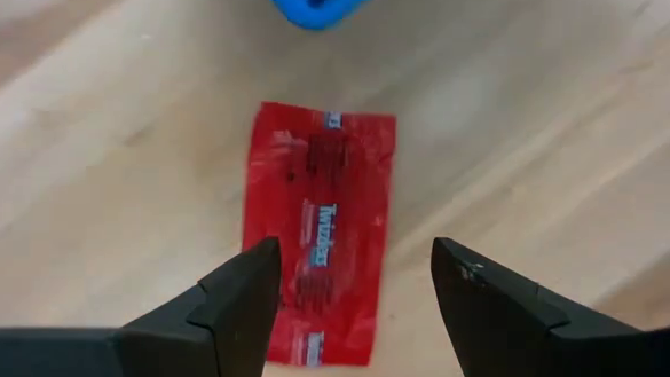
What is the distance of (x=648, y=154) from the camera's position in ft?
0.559

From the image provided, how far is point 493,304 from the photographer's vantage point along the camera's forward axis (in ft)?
0.245

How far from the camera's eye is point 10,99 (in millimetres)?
146

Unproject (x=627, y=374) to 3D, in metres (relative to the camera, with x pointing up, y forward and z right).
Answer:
(-0.023, 0.046, 0.036)

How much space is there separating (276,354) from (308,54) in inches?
5.15

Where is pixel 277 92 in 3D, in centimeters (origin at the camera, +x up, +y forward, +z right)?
(4.0, 15.4, -2.4)

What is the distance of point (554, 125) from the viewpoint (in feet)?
0.543

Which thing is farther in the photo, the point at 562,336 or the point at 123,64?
the point at 123,64

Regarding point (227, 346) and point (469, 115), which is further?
point (469, 115)

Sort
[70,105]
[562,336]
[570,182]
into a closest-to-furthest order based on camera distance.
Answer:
[562,336] < [70,105] < [570,182]

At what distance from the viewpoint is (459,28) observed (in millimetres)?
158

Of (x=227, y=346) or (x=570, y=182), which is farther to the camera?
(x=570, y=182)

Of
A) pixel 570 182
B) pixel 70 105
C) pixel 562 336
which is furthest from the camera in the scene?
pixel 570 182

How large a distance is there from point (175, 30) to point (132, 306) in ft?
0.388

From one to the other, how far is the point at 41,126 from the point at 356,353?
0.542 ft

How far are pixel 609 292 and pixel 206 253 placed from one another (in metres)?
0.187

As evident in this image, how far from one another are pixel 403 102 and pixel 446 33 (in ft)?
0.111

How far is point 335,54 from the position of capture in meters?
0.155

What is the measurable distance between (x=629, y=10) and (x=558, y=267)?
0.116 m

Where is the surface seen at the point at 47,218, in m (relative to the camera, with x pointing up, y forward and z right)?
(-0.013, 0.151, -0.121)

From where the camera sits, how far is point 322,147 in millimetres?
157

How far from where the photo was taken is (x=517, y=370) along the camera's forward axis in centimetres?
6.8

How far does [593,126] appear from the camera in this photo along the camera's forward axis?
6.57 inches
